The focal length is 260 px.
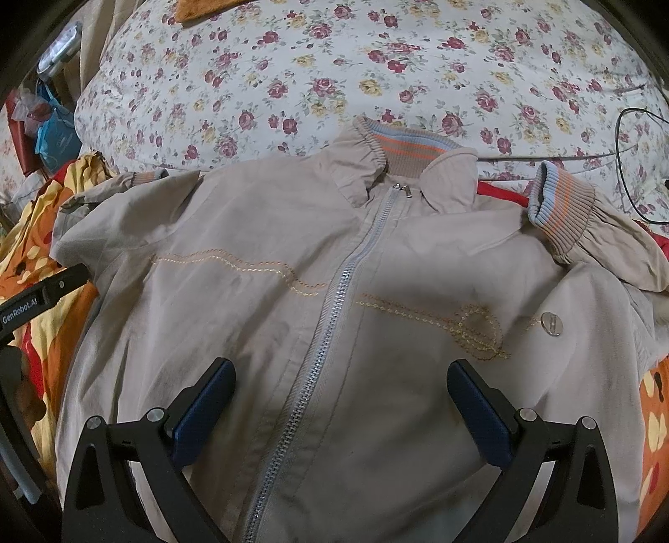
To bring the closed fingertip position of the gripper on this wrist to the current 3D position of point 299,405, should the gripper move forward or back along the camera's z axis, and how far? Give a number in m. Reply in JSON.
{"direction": "back", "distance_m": 0.021}

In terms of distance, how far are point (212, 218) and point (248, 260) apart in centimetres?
9.3

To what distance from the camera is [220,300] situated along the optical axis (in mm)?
141

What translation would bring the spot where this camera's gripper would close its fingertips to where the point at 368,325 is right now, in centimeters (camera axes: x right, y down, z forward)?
(1.5, -1.5, 0.9)

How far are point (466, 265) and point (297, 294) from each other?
0.380 feet

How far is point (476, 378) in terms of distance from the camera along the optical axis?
91 mm

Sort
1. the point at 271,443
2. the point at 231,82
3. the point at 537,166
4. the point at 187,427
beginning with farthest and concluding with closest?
1. the point at 231,82
2. the point at 537,166
3. the point at 271,443
4. the point at 187,427

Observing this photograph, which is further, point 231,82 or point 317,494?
point 231,82

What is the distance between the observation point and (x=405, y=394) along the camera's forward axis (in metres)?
0.113

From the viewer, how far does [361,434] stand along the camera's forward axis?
0.101 m

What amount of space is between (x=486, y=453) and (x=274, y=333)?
0.117 meters

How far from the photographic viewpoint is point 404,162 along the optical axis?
0.805 feet

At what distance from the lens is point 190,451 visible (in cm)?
6.3

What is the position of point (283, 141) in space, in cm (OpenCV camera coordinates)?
(-7.1, -18.4, 28.5)

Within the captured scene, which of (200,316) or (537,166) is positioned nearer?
(200,316)

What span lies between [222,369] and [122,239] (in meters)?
0.173

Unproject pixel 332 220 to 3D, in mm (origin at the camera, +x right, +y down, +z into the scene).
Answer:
(-5, -54, 208)

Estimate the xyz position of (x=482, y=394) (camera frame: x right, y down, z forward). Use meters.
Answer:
(0.055, 0.042, 0.081)

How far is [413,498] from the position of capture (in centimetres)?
7.8

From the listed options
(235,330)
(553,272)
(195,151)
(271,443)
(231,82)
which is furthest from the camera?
(195,151)

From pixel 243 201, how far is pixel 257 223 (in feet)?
0.160

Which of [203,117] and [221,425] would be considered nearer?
[221,425]

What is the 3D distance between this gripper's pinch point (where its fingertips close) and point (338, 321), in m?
0.020

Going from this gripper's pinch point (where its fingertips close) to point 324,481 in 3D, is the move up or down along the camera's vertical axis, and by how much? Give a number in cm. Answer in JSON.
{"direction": "down", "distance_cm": 4.8}

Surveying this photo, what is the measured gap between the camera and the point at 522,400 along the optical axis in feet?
0.291

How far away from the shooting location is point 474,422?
0.266 ft

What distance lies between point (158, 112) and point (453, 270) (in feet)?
1.723
